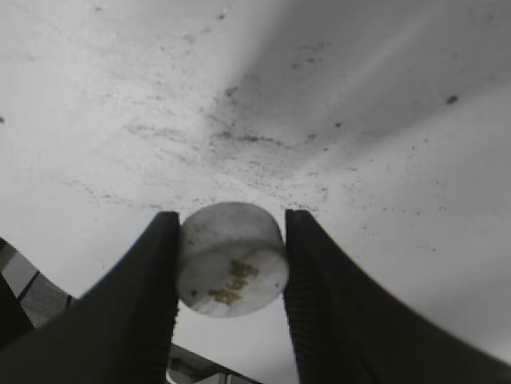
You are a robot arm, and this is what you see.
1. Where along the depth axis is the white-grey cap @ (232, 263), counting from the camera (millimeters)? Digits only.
103
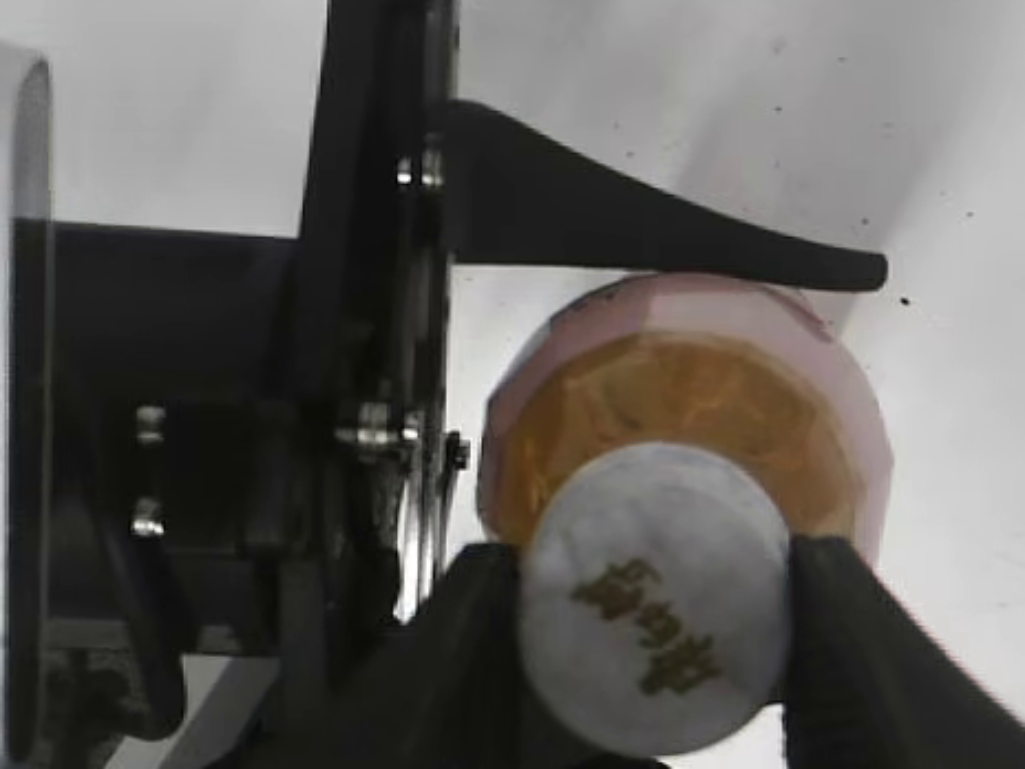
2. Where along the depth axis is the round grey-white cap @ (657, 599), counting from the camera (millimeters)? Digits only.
106
